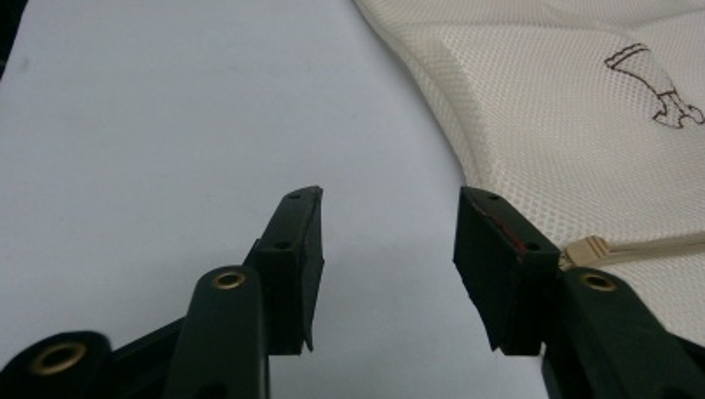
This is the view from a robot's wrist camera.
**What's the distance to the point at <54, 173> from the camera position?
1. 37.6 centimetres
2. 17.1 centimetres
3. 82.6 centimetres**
2

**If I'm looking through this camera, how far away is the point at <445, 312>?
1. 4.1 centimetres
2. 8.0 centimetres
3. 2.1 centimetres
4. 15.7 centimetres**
4

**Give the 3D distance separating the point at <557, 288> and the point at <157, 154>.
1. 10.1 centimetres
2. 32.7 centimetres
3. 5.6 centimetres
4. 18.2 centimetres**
4

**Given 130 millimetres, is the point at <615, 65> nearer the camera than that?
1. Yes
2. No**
2

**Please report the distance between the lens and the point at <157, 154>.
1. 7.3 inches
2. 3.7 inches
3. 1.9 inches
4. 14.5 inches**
1

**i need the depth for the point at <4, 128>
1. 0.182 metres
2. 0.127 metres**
1

